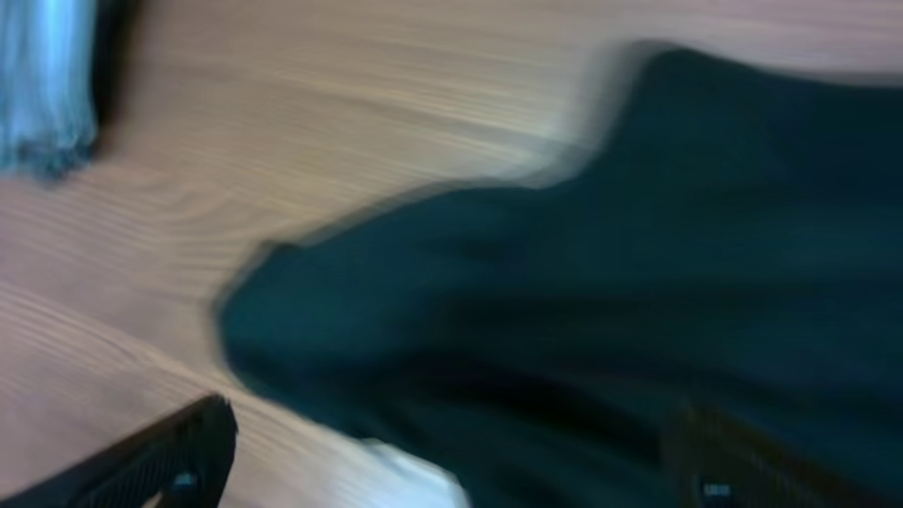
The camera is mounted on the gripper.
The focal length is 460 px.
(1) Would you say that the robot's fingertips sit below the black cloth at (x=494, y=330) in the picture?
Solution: Yes.
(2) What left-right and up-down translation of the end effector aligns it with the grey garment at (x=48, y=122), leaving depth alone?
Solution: Left: 10.5 inches, up: 1.0 inches.
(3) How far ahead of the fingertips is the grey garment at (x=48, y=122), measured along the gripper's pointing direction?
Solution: 9.3 inches.
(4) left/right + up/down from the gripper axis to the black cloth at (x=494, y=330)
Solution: Right: 1.1 inches, down: 3.5 inches.
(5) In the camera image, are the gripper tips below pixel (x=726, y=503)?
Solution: No.
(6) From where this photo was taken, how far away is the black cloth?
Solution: 11.1 inches.
